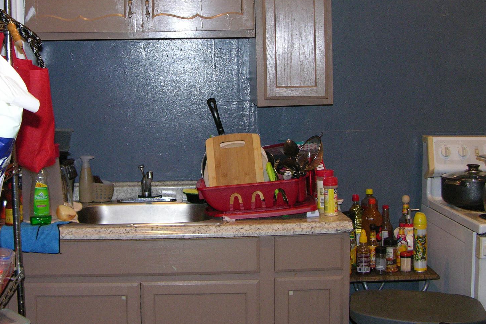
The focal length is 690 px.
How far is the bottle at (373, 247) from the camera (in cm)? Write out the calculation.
Endpoints: (373, 223), (372, 270)
Real size ≈ 18.6 cm
Apparent size = √((373 - 372)² + (270 - 223)²) = 47 px
Depth = focal length × real size / apparent size = 690 × 18.6 / 47 = 273.1 cm
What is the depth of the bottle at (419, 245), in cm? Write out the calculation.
Endpoints: (420, 212), (420, 271)
Real size ≈ 23.5 cm
Apparent size = 271 - 212 = 59 px
Depth = focal length × real size / apparent size = 690 × 23.5 / 59 = 274.8 cm
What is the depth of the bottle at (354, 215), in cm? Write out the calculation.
Endpoints: (358, 194), (355, 236)
Real size ≈ 17.2 cm
Apparent size = √((358 - 355)² + (236 - 194)²) = 42 px
Depth = focal length × real size / apparent size = 690 × 17.2 / 42 = 282.6 cm
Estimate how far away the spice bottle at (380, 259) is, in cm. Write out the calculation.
Endpoints: (380, 245), (380, 273)
Real size ≈ 11.0 cm
Apparent size = 273 - 245 = 28 px
Depth = focal length × real size / apparent size = 690 × 11.0 / 28 = 271.1 cm
